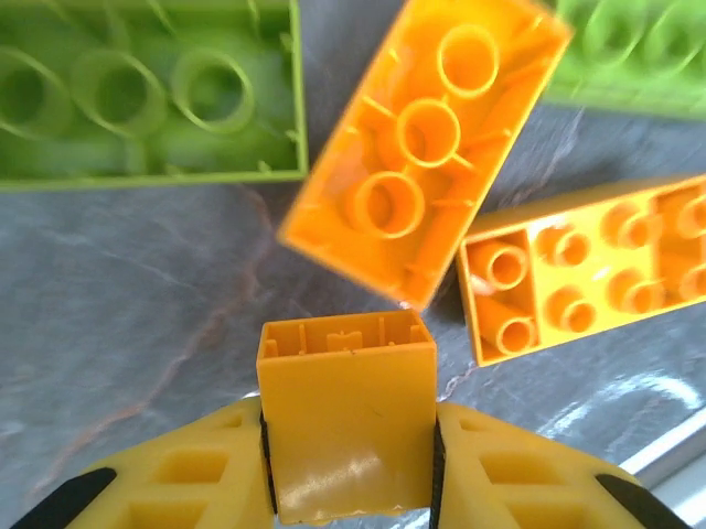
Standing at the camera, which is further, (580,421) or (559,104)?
(580,421)

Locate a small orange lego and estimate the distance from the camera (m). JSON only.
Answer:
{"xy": [348, 412], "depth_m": 0.081}

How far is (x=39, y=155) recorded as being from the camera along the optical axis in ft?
0.256

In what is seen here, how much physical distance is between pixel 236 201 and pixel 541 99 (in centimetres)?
8.0

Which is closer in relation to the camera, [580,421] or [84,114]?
[84,114]

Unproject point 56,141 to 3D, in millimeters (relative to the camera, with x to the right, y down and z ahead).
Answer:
(-53, -23, 78)

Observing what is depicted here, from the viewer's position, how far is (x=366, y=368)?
8.0 centimetres

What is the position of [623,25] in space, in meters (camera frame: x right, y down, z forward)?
(0.064, -0.055, 0.099)

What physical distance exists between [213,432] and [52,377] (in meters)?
0.057

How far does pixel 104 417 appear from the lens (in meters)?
0.109

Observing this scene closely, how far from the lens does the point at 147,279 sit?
0.103 meters

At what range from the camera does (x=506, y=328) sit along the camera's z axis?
10.3 cm

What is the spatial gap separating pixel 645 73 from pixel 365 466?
10.9 centimetres

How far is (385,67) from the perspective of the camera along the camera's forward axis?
0.083 m

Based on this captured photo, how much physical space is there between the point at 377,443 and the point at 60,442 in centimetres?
8.3

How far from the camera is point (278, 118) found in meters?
0.088

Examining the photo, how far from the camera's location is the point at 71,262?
3.93 inches

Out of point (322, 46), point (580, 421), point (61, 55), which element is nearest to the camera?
point (61, 55)
